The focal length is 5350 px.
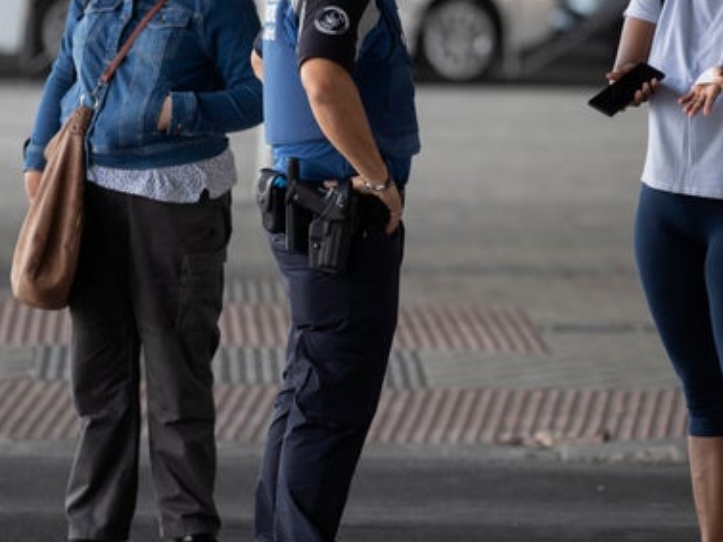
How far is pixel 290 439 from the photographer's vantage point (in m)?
11.8

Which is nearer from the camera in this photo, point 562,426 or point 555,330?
point 562,426

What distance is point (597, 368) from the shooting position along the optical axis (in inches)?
783

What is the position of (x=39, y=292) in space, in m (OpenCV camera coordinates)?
(-0.81, 0.05, 13.54)

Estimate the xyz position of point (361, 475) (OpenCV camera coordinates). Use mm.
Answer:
(0, 654, 17075)

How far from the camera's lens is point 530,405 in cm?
1872

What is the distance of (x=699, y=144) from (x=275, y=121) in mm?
1006

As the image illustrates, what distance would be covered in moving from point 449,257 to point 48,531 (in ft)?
32.3

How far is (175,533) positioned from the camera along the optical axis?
14030 mm

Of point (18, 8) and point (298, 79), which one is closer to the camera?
point (298, 79)

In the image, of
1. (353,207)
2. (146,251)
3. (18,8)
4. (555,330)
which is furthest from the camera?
(18,8)

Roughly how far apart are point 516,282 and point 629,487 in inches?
269

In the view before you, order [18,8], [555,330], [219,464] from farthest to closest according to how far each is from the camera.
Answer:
[18,8] > [555,330] > [219,464]

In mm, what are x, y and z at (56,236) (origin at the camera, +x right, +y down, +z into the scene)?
(-769, -87, 13511)

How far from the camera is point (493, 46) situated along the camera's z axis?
1698 inches

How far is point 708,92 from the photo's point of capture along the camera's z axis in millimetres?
11710

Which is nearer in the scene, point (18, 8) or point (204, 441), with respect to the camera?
point (204, 441)

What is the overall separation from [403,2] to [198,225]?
28737 millimetres

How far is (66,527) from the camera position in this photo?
15335 millimetres

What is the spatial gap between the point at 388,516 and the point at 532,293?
285 inches

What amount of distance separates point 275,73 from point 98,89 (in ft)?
6.48

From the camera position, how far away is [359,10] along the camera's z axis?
11372 millimetres

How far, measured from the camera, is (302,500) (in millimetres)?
11801
